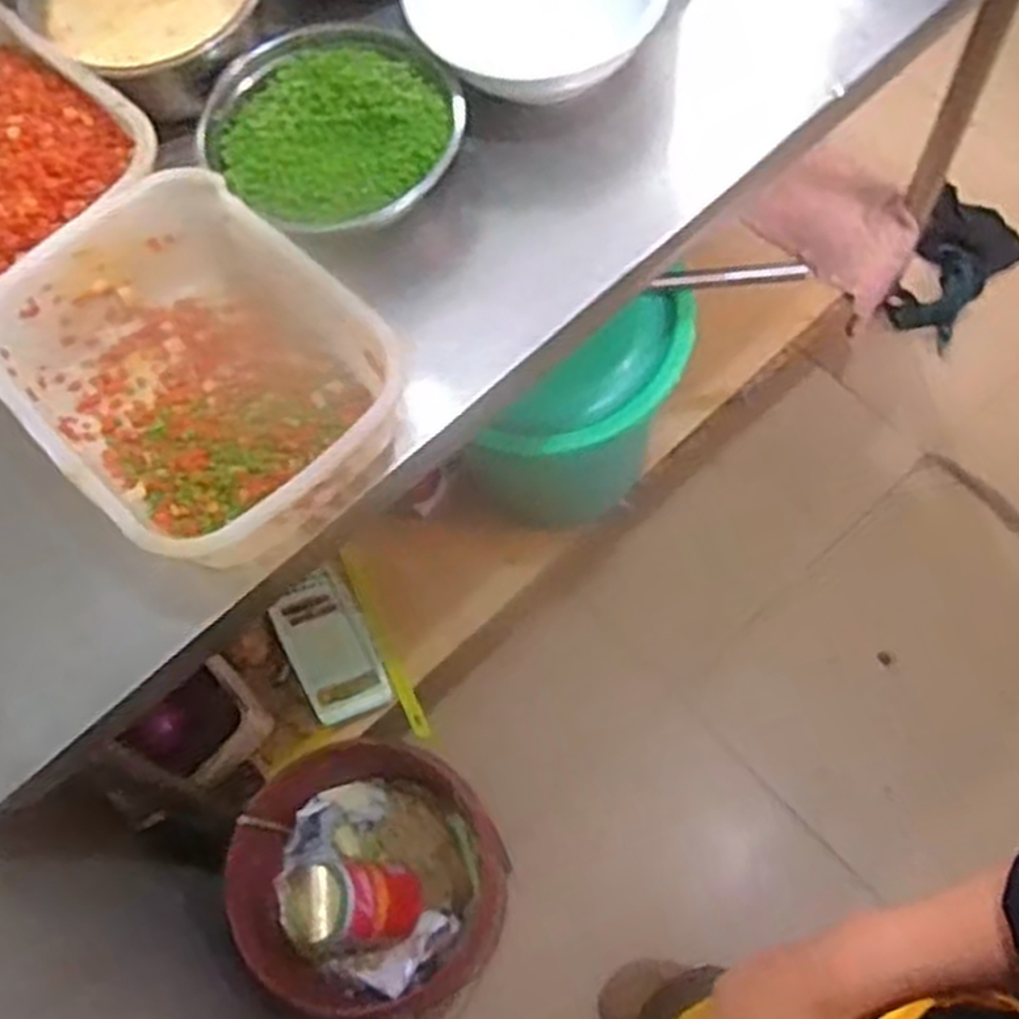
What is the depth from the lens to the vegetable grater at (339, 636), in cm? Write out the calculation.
Edge pixels: (311, 571), (377, 714)
Actual size across the view ≈ 21.5 cm
Size in pixels = √((377 - 311)² + (714 - 571)²) = 157 px
Focal length ≈ 1030 px
Distance = focal length · actual size / size in pixels = 1030 · 21.5 / 157 = 141.1 cm
